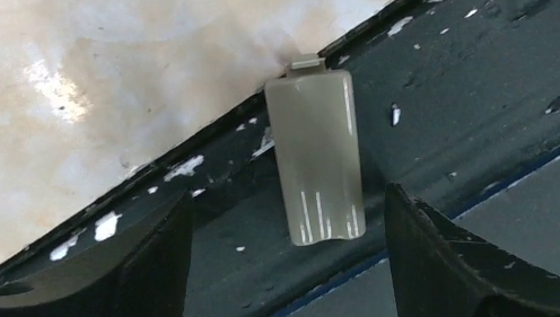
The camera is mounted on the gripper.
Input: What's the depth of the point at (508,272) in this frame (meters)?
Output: 0.084 meters
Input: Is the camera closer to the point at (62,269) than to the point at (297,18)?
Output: Yes
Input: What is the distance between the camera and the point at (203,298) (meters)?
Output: 0.166 meters
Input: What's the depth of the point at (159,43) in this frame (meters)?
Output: 0.136 meters
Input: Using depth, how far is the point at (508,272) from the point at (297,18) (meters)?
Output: 0.085 meters
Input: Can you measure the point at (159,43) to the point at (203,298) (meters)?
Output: 0.085 meters
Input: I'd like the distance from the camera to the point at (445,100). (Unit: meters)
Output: 0.143 meters
